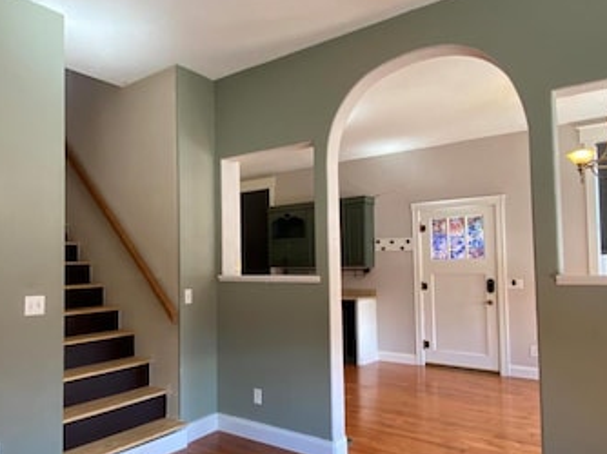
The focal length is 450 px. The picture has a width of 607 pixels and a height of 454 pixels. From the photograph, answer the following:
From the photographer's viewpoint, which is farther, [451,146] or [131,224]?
[451,146]

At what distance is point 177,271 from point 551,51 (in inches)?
107

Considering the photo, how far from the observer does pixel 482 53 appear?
2.75 meters

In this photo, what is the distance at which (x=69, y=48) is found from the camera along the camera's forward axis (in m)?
3.22

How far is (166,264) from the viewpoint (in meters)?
3.48

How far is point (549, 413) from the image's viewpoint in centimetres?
241

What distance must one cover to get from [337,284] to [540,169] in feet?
4.65

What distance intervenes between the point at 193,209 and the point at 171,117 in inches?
29.3

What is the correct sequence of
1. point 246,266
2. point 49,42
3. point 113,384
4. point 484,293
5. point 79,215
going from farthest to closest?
point 246,266 → point 484,293 → point 79,215 → point 113,384 → point 49,42

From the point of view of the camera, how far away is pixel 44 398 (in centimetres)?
252

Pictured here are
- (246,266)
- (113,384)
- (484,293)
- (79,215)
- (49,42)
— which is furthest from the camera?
(246,266)

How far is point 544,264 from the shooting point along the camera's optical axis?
2.50 m

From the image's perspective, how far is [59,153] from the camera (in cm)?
273

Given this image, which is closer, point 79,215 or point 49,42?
point 49,42

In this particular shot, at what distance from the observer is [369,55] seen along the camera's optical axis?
3117 millimetres

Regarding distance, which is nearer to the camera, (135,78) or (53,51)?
(53,51)

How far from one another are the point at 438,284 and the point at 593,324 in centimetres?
363

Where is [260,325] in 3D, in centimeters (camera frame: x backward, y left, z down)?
(-345, 35, 78)

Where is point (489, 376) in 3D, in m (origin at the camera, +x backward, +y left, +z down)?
(-5.37, -2.11, 1.76)

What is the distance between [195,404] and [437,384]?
2.83 m

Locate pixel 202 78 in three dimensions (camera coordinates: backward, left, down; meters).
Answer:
(-3.78, 0.86, -1.21)

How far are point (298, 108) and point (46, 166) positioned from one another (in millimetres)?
1767

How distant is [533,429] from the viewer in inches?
144
